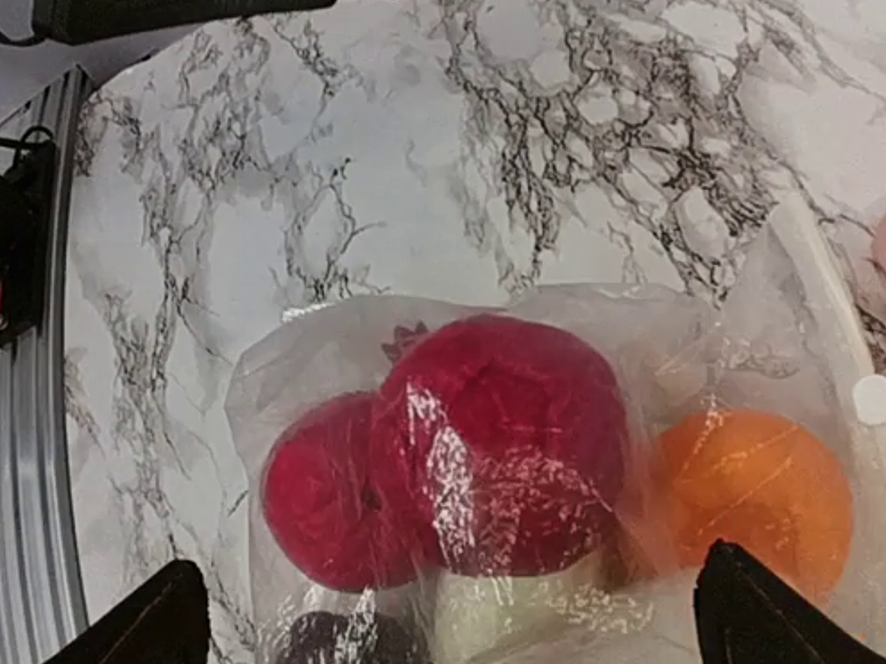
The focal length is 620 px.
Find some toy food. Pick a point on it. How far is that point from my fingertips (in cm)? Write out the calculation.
Where the fingertips would meet: at (448, 598), depth ≈ 9.4 cm
Toy food: at (498, 416), depth ≈ 14.1 cm
Forward = object depth - fingertip depth = 14.1 - 9.4 = 4.7 cm
Right of the fingertips ≈ 1.2 cm
Down from the fingertips ≈ -2.2 cm
Distance = sqrt(forward^2 + right^2 + down^2) = sqrt(4.7^2 + 1.2^2 + (-2.2)^2) = 5.3 cm
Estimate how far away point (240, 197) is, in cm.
36.6
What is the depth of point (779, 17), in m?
0.320
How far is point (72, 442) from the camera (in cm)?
31.8
